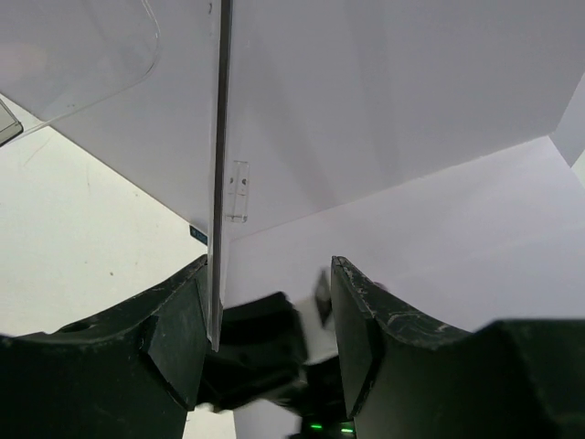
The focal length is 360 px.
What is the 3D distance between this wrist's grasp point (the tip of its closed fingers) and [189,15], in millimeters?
454

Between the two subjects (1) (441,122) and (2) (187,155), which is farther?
(1) (441,122)

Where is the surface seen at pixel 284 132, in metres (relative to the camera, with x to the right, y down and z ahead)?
(-0.002, -0.183, 0.722)

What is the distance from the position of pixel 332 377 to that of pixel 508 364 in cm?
33.0

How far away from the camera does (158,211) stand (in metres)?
0.816

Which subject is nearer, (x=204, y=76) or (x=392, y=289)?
(x=204, y=76)

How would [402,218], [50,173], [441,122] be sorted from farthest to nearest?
1. [402,218]
2. [441,122]
3. [50,173]

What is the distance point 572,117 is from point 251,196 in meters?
0.944

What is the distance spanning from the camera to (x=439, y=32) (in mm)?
585

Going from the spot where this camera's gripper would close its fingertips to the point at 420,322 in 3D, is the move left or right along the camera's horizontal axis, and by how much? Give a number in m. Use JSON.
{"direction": "right", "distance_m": 0.035}

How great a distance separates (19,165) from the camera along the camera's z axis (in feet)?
1.644

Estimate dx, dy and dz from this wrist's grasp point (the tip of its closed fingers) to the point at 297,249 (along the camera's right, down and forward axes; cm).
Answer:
(3.9, 5.6, 86.0)

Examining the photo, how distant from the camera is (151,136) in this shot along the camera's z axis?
0.654 meters

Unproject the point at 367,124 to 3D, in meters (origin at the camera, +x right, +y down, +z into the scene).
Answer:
(0.172, -0.206, 0.750)

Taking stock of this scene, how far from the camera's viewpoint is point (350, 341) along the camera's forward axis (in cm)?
9.6

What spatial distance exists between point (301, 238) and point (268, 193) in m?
0.187

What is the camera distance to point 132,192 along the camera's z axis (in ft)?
2.431

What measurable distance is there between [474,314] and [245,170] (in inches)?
23.76

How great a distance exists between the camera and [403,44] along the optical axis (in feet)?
1.948

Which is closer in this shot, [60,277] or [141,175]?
[60,277]

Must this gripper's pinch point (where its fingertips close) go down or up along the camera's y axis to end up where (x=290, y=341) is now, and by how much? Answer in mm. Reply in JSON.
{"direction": "down", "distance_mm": 77}

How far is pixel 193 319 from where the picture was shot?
0.361 ft

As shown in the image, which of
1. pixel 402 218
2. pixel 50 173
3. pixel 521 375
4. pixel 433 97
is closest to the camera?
pixel 521 375

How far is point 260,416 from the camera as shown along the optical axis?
86.7 cm

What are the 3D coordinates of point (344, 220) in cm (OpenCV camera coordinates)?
(16.2, -0.6, 99.3)

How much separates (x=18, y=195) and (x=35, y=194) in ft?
0.083

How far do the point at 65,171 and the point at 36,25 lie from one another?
21.7 centimetres
